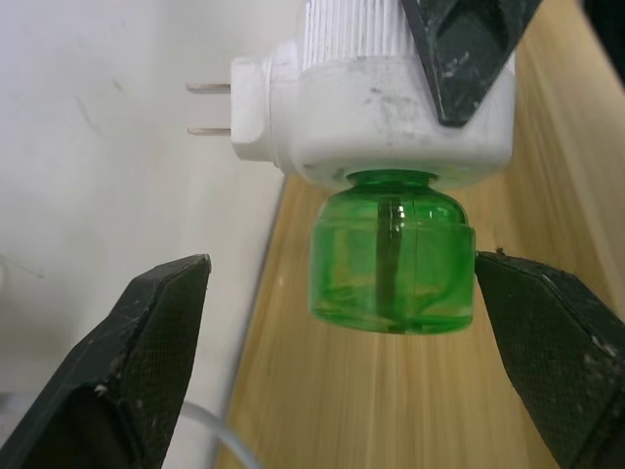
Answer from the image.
**Question:** Let me know the depth of the green liquid bottle. In centimetres, please. Answer in a sentence.
**Answer:** The green liquid bottle sits about 8.2 cm away.

**Question:** Would a 2 cm slot accommodate the green liquid bottle widthwise? (yes/no)
**Answer:** No.

